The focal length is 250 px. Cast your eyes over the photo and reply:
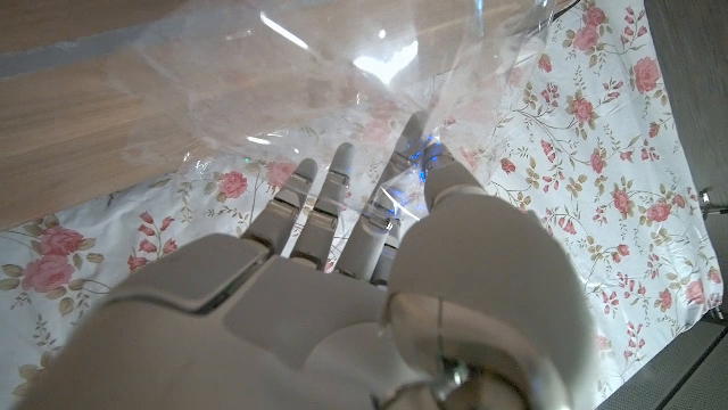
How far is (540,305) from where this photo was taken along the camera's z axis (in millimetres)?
49

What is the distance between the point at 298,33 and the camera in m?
0.241

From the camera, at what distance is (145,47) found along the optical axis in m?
0.188

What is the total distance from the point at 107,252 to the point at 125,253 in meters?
0.026

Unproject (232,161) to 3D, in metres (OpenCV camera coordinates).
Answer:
(-0.253, -0.090, 0.469)

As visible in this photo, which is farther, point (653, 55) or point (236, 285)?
point (653, 55)

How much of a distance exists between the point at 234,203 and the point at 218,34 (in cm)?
30.6

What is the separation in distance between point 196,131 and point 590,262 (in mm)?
861

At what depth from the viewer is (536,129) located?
0.608 meters

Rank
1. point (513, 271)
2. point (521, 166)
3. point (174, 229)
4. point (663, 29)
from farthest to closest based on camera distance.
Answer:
point (663, 29), point (521, 166), point (174, 229), point (513, 271)

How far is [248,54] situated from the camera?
0.235 meters

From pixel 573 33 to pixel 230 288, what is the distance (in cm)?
88.6

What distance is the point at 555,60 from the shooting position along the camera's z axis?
622 millimetres

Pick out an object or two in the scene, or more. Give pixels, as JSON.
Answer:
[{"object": "shiny film", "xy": [340, 79]}]

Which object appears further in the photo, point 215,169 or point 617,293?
point 617,293

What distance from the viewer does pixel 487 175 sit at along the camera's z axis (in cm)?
57.3

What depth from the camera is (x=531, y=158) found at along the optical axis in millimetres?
602

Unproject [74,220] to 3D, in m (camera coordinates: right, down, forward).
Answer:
(-0.473, 0.010, 0.405)
